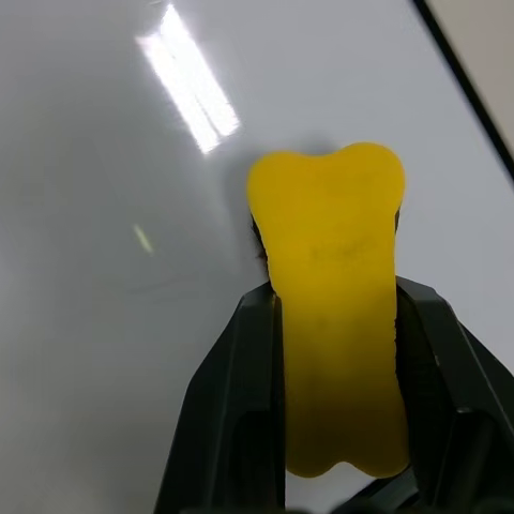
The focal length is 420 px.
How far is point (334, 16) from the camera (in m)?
0.12
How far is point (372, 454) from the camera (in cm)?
8.6
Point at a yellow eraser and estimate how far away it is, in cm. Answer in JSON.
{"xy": [322, 209], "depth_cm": 8.9}
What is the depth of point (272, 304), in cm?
8.2
